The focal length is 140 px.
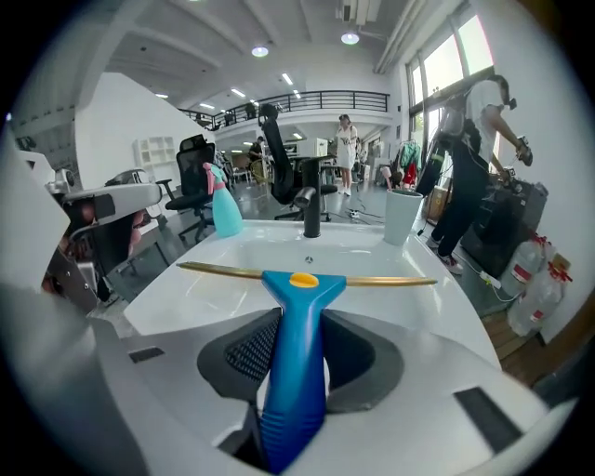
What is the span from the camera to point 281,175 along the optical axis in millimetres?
1160

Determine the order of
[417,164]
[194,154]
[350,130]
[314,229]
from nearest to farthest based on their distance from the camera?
[314,229]
[194,154]
[350,130]
[417,164]

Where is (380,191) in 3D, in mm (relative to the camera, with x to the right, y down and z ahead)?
(2397, -1472, 3754)

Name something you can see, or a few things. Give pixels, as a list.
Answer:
- squeegee (302,278)

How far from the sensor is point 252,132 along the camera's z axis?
5.284m

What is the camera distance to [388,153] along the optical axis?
188.02 inches

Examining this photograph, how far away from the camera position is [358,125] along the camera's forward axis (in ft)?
15.864

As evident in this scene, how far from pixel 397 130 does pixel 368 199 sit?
393.5 cm

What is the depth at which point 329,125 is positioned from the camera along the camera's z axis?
5.112m

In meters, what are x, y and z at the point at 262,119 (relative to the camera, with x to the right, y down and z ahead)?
(-0.328, -1.052, 0.982)

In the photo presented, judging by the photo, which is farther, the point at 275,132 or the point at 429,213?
the point at 429,213

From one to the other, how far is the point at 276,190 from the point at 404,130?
5461mm

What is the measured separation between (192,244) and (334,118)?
649.0 cm

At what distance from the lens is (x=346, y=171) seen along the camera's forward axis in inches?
108.79

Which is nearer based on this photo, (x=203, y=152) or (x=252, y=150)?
(x=203, y=152)

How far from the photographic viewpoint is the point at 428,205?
2036mm

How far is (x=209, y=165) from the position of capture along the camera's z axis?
28.8 cm

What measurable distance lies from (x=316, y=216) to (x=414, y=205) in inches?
9.07
